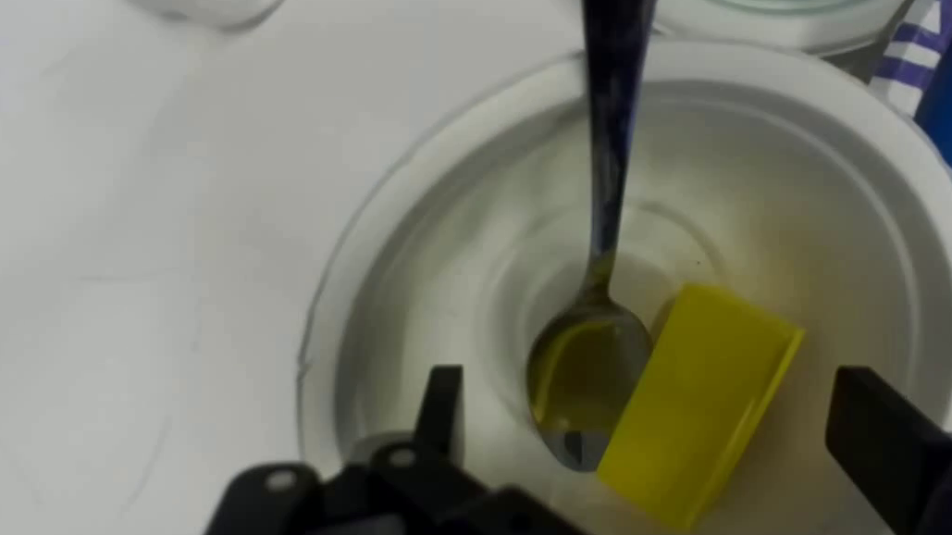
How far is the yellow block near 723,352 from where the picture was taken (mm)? It's 168 mm away.
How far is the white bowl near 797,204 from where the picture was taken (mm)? It's 161 mm away.
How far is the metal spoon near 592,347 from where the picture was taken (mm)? It's 177 mm away.
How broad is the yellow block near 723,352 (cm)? About 3.0 cm.
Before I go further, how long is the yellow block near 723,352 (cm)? Looks like 6.1 cm.
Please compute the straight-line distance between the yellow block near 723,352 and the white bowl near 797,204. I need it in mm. 39 mm
